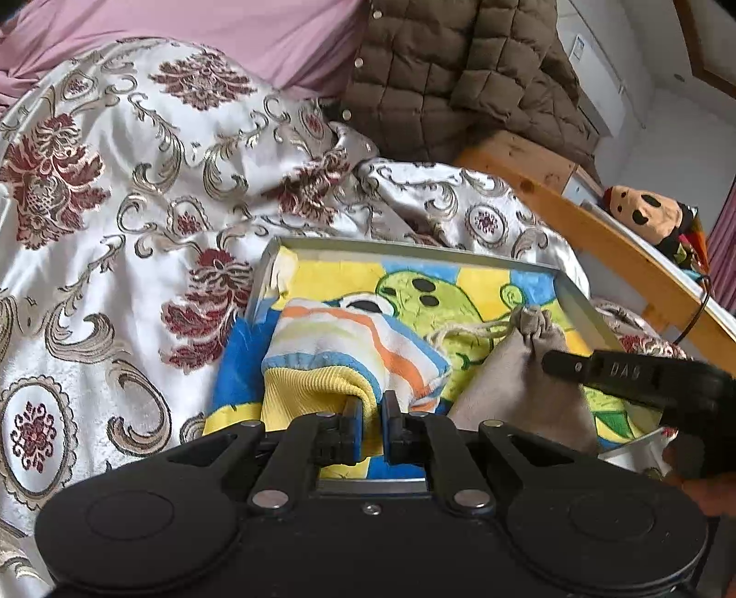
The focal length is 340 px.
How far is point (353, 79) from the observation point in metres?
0.649

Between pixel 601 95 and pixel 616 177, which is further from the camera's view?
pixel 616 177

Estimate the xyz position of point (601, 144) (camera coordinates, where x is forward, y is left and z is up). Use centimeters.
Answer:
(173.2, -154.1, 117.0)

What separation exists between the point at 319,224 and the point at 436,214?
0.191 metres

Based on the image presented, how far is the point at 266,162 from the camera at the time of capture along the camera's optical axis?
16.38 inches

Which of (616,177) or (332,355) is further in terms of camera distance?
(616,177)

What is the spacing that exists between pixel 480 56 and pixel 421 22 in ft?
0.527

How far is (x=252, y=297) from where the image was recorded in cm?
26.1

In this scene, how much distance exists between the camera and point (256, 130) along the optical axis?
0.414 meters

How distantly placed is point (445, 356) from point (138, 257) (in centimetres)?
30.1

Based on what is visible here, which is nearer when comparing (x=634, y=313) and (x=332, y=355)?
(x=332, y=355)

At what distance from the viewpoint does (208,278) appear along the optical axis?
0.300 meters

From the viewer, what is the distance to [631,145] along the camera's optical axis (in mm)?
1921

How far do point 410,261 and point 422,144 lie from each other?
0.385m

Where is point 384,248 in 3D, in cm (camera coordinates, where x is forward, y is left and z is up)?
(37.5, -1.2, 7.6)

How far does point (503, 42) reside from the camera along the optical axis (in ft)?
1.578

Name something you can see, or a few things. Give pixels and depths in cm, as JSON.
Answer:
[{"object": "quilted brown jacket", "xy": [451, 69], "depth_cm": 58.6}, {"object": "glossy floral bedspread", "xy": [138, 193], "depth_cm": 31.6}, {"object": "shallow metal tray", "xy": [582, 304], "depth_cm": 36.2}, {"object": "striped ribbed sock", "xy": [350, 350], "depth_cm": 15.9}]

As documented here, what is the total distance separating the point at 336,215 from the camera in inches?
19.62
